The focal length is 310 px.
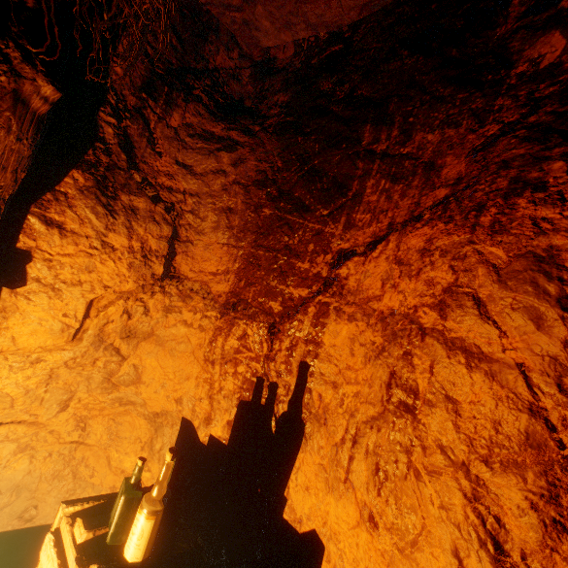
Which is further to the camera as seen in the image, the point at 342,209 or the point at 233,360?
the point at 233,360

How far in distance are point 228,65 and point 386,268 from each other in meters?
2.48

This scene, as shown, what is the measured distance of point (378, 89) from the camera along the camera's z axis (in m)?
2.09

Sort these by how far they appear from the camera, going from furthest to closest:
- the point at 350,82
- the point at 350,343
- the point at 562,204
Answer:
the point at 350,82 → the point at 350,343 → the point at 562,204

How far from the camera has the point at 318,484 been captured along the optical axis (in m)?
1.69

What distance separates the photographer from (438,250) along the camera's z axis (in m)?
1.40

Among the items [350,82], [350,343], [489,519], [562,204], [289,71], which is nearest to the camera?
[489,519]

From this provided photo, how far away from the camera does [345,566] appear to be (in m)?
1.40

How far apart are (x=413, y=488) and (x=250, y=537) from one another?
1.23m

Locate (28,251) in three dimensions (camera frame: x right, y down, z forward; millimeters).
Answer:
(-1541, -195, 1832)

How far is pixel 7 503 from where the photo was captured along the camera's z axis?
226cm

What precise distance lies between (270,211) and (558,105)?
169cm

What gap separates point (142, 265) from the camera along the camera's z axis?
228 cm

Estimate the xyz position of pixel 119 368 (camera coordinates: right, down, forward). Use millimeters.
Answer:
(-1318, 675, 2483)

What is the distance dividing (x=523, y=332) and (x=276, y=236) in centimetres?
162

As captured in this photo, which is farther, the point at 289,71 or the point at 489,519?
the point at 289,71

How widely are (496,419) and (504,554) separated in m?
0.37

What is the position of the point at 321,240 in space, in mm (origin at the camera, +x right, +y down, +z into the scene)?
(254, -297, 2098)

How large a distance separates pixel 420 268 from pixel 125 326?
2082 millimetres

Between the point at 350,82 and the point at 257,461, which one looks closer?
the point at 257,461

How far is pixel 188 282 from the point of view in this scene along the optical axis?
2.57 meters

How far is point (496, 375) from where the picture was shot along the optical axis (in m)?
1.09

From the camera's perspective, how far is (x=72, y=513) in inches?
61.2
